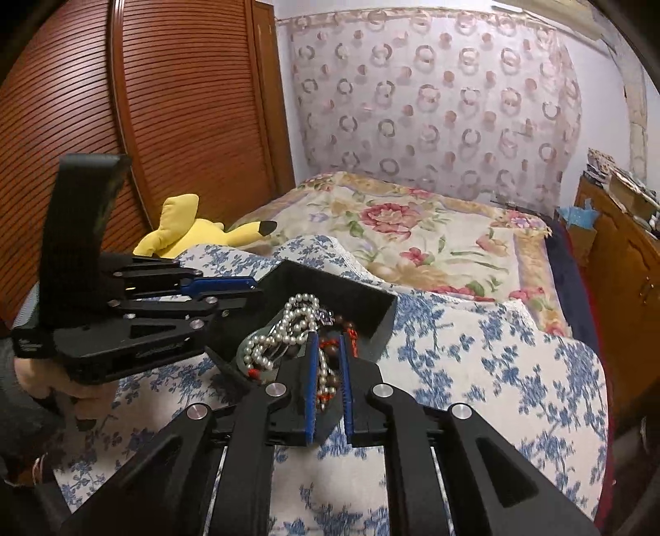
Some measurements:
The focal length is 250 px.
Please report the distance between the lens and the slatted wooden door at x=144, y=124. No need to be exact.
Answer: Estimated at 58 centimetres.
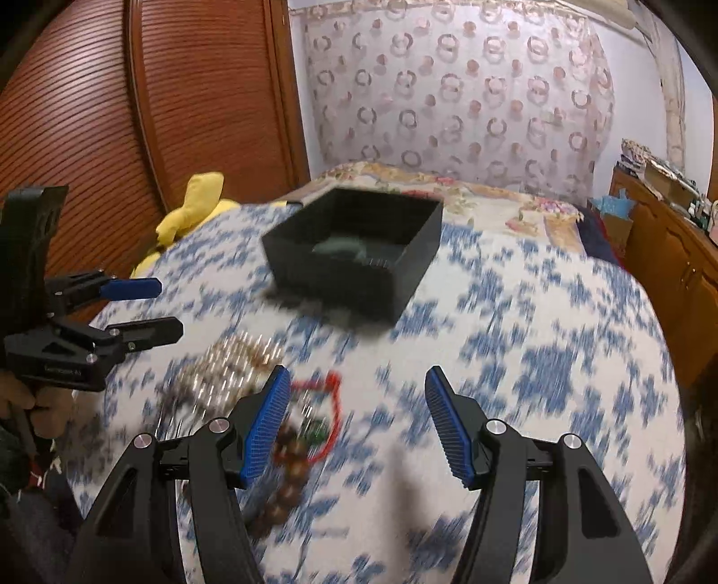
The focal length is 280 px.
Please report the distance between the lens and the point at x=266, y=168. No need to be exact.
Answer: Estimated at 113 centimetres.
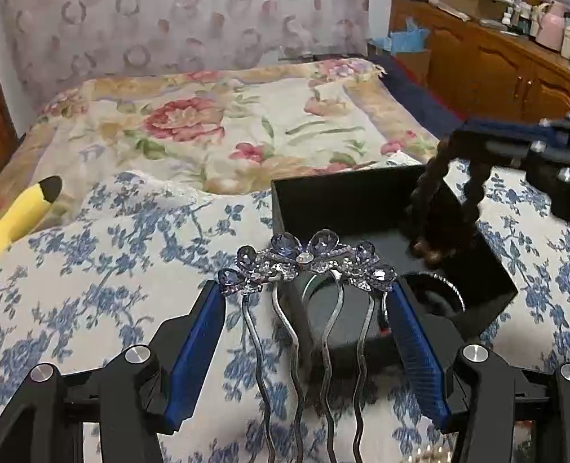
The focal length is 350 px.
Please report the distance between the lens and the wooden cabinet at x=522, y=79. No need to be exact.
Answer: Estimated at 112 centimetres.
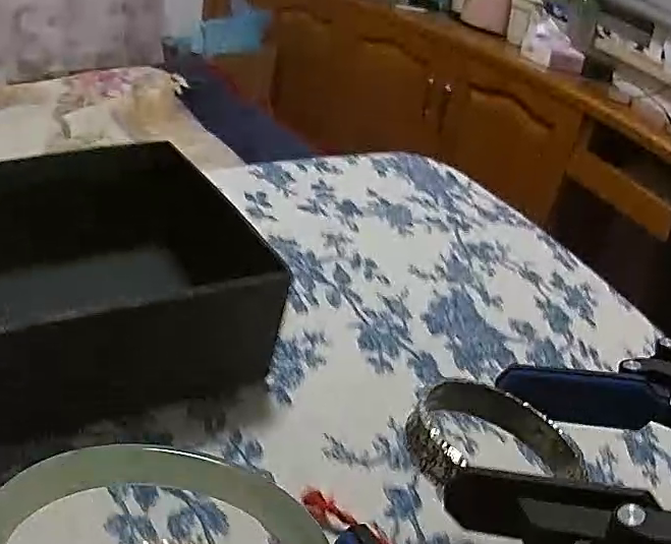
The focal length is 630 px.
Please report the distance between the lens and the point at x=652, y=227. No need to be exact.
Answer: Estimated at 121 centimetres.
